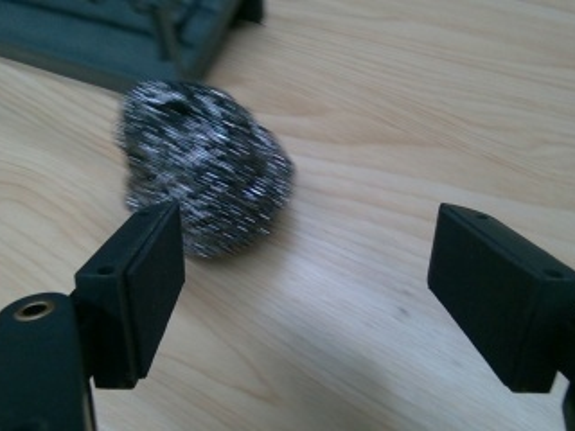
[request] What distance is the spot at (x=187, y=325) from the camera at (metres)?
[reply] 0.140 metres.
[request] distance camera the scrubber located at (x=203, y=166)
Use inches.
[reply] 5.2 inches.
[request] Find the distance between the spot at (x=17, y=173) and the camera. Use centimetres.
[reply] 18.1 centimetres.
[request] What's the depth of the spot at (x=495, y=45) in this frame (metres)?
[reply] 0.231 metres.
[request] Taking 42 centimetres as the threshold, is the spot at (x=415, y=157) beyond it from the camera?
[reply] No.
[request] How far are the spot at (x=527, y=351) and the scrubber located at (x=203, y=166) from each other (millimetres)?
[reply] 103 millimetres.
